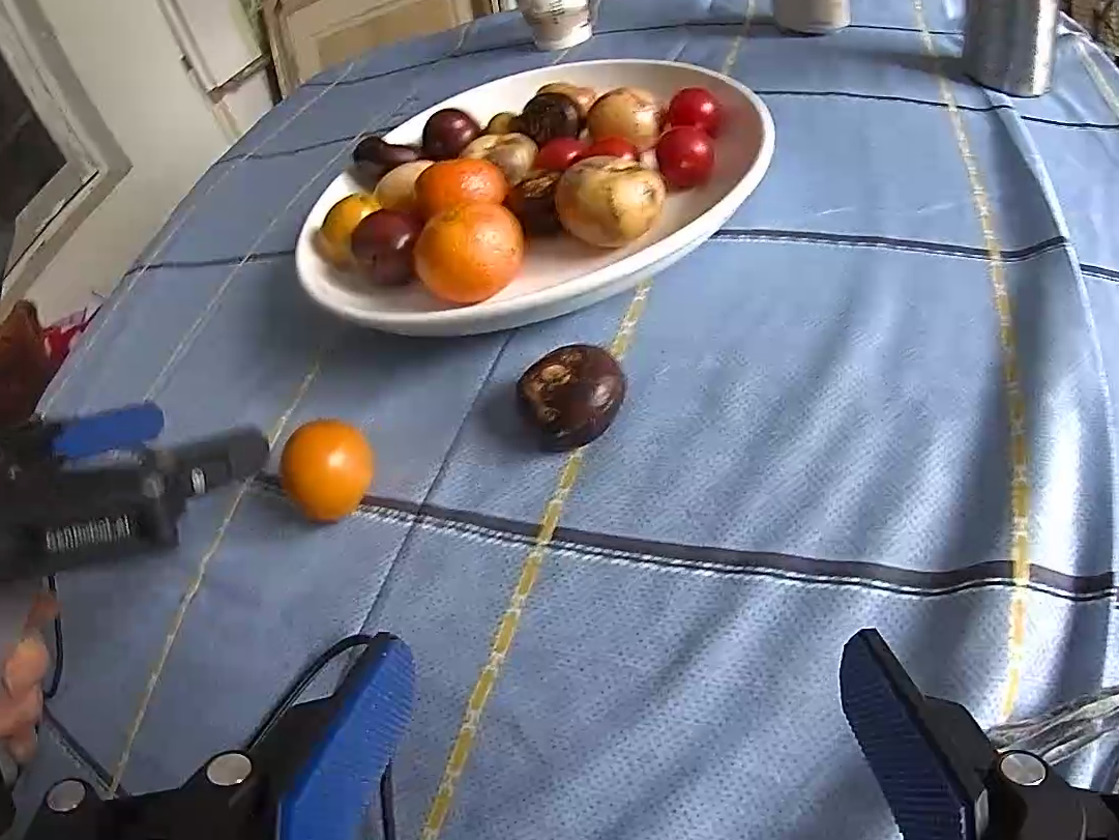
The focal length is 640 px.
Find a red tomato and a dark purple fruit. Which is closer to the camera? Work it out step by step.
Red tomato: at (686, 149), depth ≈ 27.8 cm
Dark purple fruit: at (571, 393), depth ≈ 22.1 cm
Comparison: 22.1 < 27.8
Closer to the camera: dark purple fruit
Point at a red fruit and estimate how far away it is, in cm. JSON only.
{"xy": [554, 153], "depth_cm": 30.3}
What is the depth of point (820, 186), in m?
0.29
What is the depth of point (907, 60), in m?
0.38
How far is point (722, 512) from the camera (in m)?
0.21
